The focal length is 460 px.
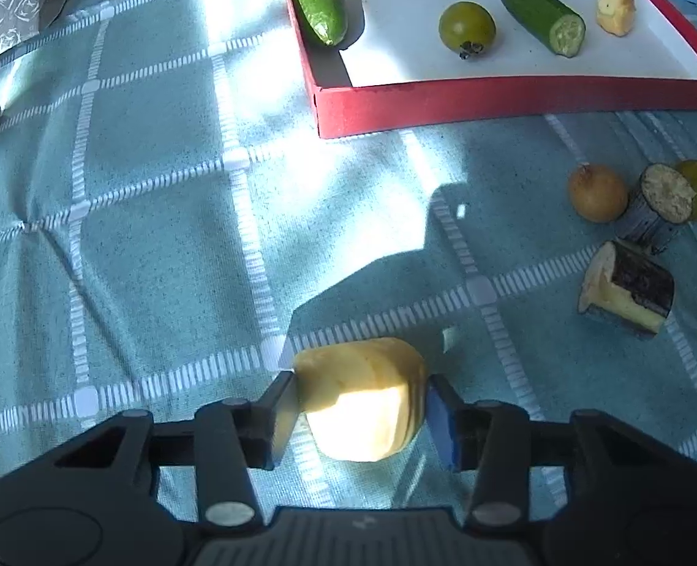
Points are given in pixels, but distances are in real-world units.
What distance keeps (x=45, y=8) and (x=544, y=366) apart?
48.2 cm

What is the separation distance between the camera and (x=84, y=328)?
182 mm

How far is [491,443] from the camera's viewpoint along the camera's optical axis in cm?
8.3

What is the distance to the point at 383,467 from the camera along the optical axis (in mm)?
158

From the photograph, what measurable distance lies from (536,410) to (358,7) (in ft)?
0.912

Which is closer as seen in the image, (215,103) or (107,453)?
(107,453)

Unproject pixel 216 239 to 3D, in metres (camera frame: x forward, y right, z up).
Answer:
(0.200, -0.060, 0.020)

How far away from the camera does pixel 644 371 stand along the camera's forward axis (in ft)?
0.568

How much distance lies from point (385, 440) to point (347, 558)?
0.276 feet

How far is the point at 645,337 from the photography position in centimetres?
16.4

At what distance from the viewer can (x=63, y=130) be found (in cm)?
23.5

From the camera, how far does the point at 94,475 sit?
0.212ft

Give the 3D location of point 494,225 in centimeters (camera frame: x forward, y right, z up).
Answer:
(20.4, 6.8, 2.7)

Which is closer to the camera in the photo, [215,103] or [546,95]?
[546,95]

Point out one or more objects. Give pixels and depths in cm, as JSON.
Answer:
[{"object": "yellow fruit chunk", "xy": [360, 398], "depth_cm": 13.4}, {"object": "red tray", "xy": [501, 98], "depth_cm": 21.5}]

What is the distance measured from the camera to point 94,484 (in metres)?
0.062

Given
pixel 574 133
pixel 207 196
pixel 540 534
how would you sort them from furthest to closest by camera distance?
pixel 574 133 → pixel 207 196 → pixel 540 534

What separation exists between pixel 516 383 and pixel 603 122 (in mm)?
175
